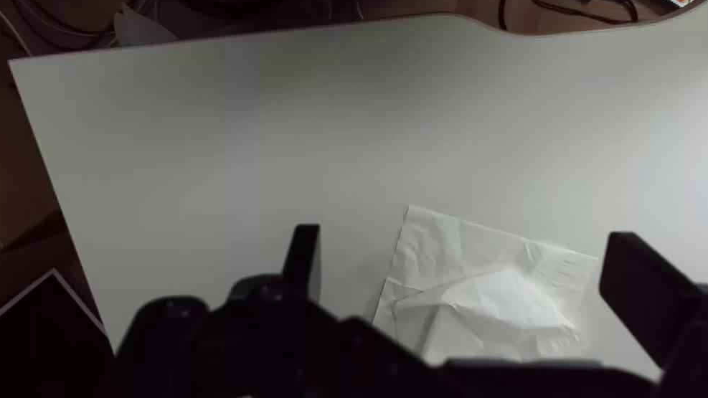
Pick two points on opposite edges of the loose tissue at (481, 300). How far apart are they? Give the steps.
Actual size ≈ 22.8 cm
Opposite edges: (387, 274), (581, 329)
Size in the image = √((581 - 387)² + (329 - 274)²) = 202 px
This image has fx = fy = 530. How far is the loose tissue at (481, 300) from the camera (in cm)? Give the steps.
Distance from the camera = focal length × actual size / size in the image = 530 × 22.8 / 202 = 59.8 cm
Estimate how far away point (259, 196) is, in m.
0.605
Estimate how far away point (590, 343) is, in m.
0.618
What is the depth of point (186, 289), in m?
0.667
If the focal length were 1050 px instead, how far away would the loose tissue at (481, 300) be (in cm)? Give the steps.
Distance from the camera = focal length × actual size / size in the image = 1050 × 22.8 / 202 = 118.5 cm
